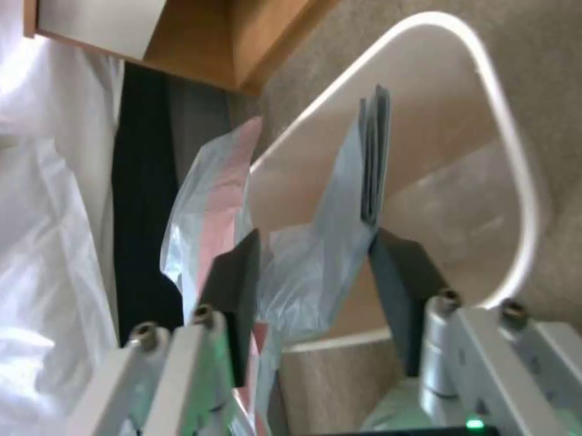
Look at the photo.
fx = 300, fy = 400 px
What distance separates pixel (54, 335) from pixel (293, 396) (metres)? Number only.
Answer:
0.436
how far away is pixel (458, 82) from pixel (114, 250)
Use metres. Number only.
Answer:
0.510
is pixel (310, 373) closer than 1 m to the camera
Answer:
Yes.
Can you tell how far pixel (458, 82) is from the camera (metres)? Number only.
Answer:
0.232
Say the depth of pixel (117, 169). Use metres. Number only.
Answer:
0.529
